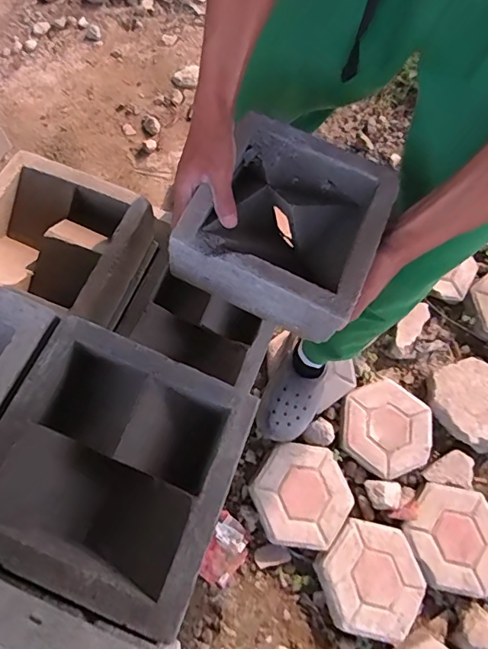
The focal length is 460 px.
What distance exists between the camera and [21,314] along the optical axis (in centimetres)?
41.8

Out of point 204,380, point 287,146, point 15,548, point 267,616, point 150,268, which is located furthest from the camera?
point 267,616

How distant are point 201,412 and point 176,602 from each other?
15.8 cm

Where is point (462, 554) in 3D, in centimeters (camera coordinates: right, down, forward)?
(44.5, 46.7, 105.7)

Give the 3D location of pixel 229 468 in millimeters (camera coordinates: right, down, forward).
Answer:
(-14, 121, 415)

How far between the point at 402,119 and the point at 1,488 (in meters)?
1.381

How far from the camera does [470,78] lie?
18.39 inches

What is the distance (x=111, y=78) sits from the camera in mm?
1351

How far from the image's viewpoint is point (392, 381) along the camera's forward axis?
115.1 cm

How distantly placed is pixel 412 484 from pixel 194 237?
88.1 centimetres

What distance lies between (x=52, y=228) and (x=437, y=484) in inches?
38.19

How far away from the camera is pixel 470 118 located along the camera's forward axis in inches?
19.44

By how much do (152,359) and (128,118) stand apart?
1141 millimetres

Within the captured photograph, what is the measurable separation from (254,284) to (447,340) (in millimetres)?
897

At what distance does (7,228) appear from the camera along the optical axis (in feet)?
1.966

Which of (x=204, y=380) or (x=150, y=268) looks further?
(x=150, y=268)

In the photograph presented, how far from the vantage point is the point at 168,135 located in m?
1.318

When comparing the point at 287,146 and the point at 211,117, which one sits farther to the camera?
the point at 287,146

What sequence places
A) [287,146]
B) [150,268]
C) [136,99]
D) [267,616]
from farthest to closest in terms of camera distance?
[136,99] > [267,616] > [150,268] > [287,146]

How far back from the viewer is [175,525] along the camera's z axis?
1.320ft

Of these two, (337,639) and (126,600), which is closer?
(126,600)

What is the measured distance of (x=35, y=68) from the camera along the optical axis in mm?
1308

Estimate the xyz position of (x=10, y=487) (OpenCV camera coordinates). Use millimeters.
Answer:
(-194, 133, 387)
